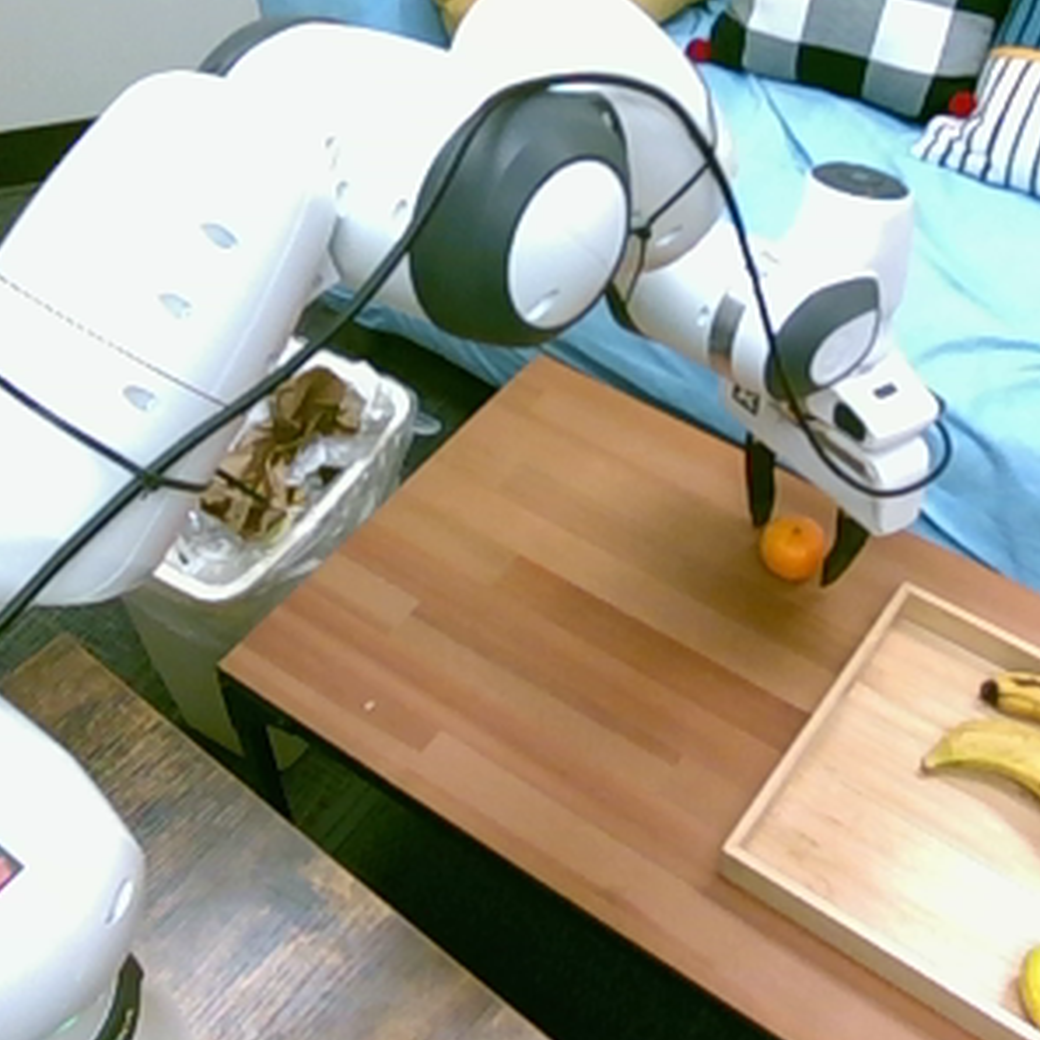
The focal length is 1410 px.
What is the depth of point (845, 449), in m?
1.055
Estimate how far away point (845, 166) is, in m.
0.969
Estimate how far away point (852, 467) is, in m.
1.051
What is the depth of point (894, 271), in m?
0.967
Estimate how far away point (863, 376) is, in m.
1.017
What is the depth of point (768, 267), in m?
0.926
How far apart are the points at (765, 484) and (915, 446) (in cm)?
17.9
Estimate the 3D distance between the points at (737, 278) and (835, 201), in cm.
8.4
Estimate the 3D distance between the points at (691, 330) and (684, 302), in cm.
1.9
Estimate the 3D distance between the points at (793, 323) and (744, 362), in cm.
4.4
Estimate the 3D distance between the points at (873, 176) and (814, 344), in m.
0.139
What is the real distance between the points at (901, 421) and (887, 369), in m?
0.046
